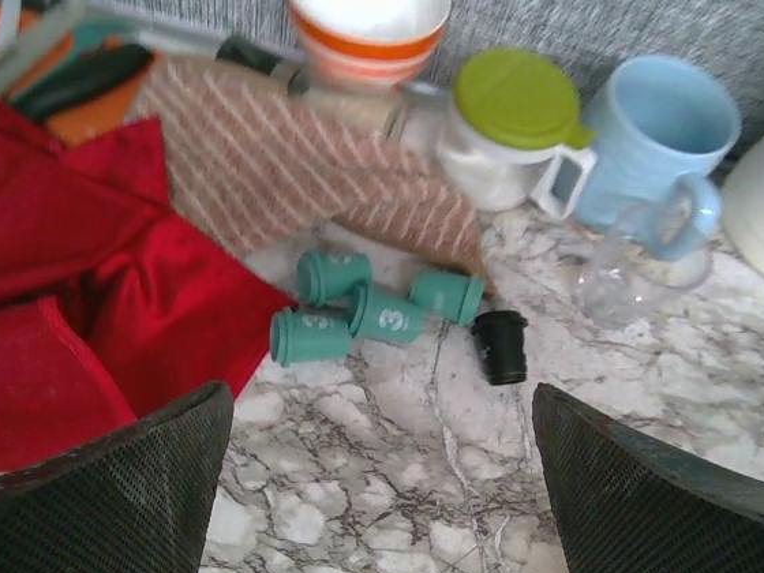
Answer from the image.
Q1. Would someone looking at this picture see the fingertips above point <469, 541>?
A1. yes

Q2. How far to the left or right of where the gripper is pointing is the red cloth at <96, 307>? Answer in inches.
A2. 6.6 left

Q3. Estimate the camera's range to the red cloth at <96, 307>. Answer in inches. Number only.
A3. 12.6

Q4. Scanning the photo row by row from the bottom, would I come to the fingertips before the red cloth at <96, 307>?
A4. yes

